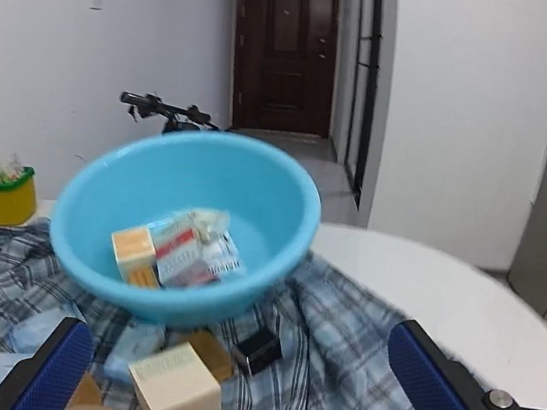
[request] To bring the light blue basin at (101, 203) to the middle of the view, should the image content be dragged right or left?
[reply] right
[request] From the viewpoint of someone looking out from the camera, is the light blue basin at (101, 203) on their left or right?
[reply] left
